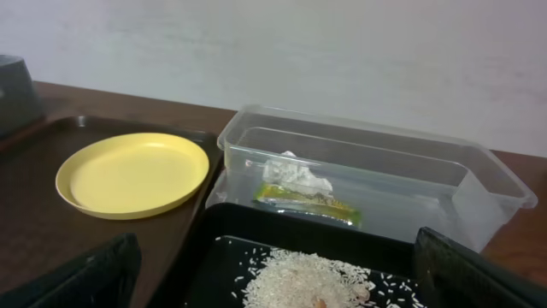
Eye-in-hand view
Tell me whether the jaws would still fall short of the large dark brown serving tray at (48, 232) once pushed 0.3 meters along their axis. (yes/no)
no
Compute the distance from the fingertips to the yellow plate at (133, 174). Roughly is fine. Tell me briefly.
0.34 meters, roughly.
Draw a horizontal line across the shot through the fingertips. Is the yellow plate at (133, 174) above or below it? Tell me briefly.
In the shot, the yellow plate at (133, 174) is above the fingertips.
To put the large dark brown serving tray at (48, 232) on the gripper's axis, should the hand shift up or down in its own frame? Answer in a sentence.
The gripper should go down.
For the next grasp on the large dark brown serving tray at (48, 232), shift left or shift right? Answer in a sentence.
I'd say left.
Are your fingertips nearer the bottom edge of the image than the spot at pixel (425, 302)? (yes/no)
No.
